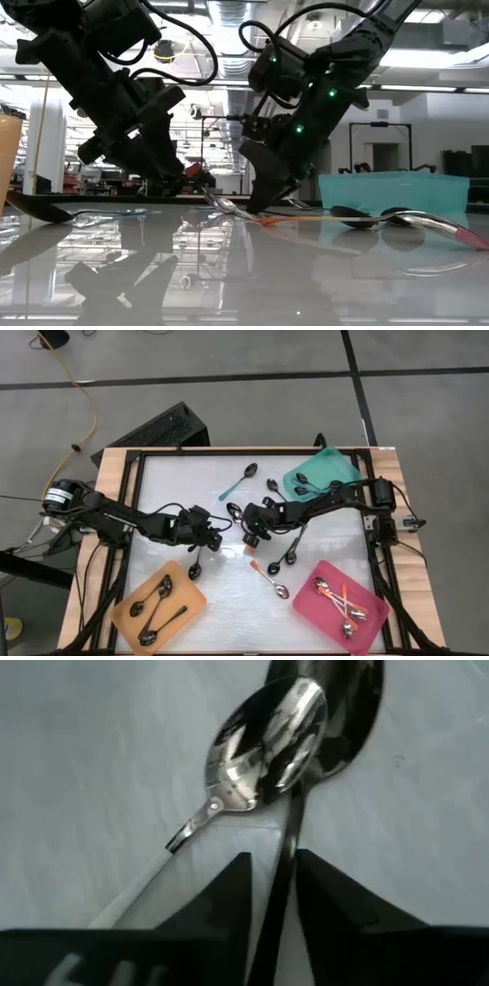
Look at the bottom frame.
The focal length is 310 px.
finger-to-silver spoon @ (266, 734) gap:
4.5 cm
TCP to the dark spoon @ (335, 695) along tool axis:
1.3 cm
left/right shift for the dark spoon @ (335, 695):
2.0 cm right
